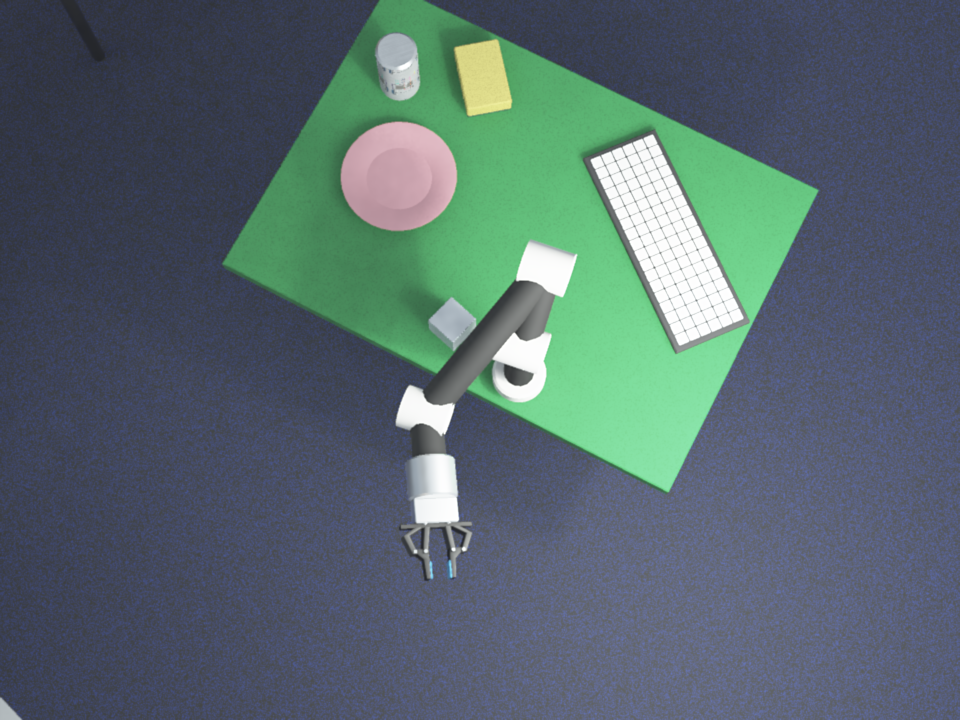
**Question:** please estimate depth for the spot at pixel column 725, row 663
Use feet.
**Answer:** 9.5

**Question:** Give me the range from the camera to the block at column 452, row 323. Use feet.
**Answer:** 7.5

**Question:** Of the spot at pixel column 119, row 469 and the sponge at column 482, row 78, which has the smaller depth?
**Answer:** sponge at column 482, row 78

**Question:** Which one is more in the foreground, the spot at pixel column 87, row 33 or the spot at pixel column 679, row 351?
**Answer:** spot at pixel column 679, row 351

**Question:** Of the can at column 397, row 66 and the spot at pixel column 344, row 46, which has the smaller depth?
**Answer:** can at column 397, row 66

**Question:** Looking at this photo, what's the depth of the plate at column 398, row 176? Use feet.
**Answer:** 7.8

